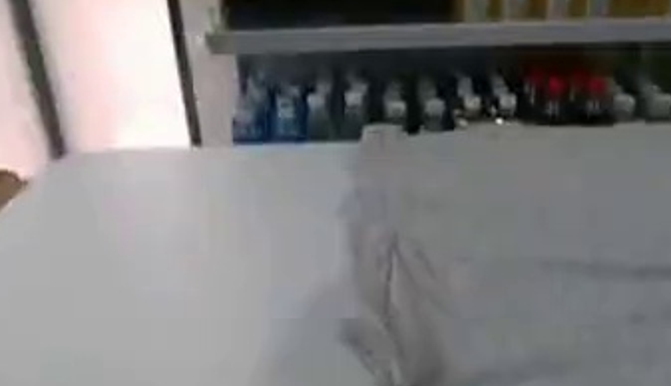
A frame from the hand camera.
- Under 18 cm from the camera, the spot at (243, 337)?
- Nope
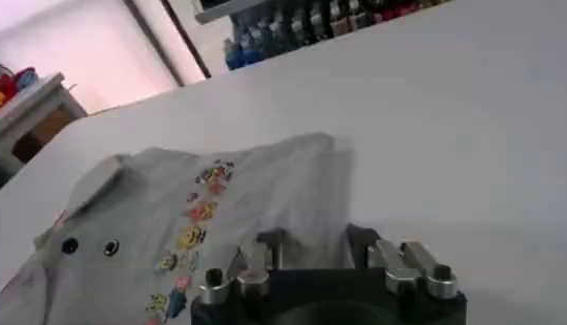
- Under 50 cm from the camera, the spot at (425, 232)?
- Yep
